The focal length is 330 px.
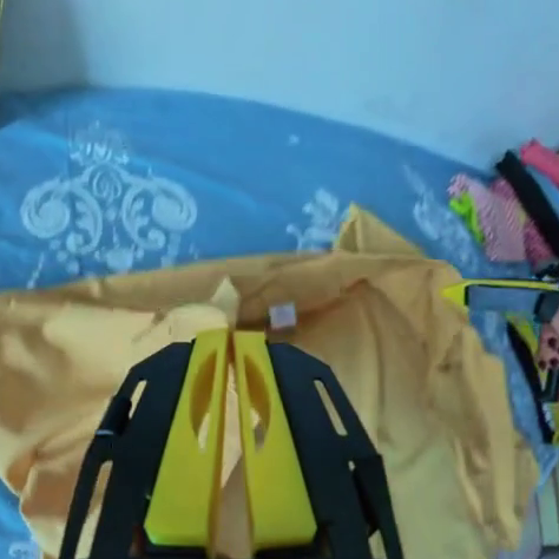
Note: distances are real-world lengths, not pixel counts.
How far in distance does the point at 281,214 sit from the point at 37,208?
0.312 meters

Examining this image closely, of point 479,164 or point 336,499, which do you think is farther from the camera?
point 479,164

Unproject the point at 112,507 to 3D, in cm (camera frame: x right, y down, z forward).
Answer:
(-3.4, 4.7, 5.2)

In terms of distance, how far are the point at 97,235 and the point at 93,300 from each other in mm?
88

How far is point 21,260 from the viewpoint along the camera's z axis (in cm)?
27.9

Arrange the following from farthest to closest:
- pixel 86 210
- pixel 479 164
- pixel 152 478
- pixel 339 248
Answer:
1. pixel 479 164
2. pixel 339 248
3. pixel 86 210
4. pixel 152 478

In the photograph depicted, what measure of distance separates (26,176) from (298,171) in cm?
39.4

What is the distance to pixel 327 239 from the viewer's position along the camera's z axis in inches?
18.89

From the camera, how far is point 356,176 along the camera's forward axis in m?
0.607

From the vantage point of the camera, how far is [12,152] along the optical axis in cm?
33.6

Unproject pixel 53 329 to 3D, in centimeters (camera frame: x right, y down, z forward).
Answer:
(-19.0, 3.6, 23.7)

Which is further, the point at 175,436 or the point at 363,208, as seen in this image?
the point at 363,208

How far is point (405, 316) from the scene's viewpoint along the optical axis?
454mm

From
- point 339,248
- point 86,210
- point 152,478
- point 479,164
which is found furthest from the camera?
point 479,164

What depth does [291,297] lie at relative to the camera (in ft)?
1.242

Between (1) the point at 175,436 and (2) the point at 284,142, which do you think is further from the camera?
(2) the point at 284,142

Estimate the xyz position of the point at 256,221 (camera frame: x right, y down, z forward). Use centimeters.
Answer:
(-2.9, -7.7, 43.8)

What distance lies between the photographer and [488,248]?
0.716 metres

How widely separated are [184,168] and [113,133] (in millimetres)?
119

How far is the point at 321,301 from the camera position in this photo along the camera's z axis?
402mm

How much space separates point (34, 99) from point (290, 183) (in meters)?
0.426

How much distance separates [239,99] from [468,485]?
0.722 meters

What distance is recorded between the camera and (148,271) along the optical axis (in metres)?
0.329
